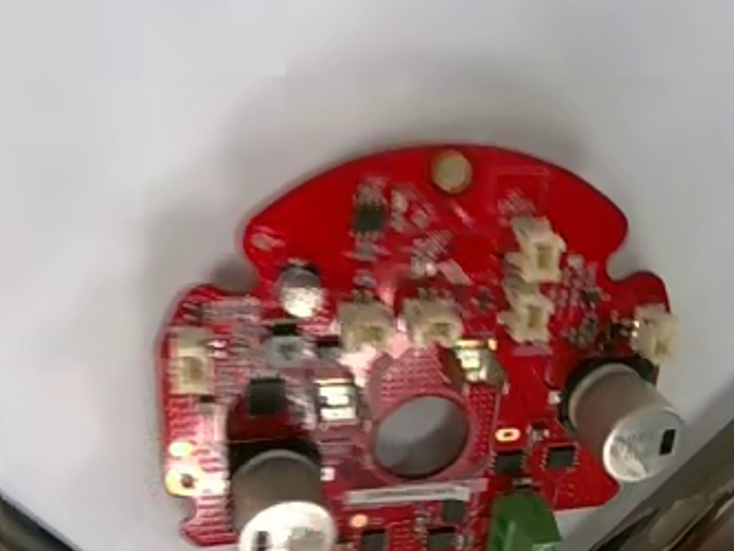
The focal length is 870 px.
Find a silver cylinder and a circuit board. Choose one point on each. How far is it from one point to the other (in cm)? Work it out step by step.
Silver cylinder: pixel (279, 507), depth ≈ 13.9 cm
Circuit board: pixel (485, 286), depth ≈ 14.7 cm
Difference in the image plane ≈ 4.9 cm
Depth difference = 14.7 - 13.9 = 0.8 cm
Straight-line distance = √(difference in the image plane² + depth difference²) = √(4.9² + 0.8²) = 5.0 cm
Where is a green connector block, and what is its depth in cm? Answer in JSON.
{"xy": [522, 547], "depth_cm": 16.2}
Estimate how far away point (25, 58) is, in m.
0.131
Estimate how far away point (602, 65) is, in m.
0.153
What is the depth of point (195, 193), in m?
0.143
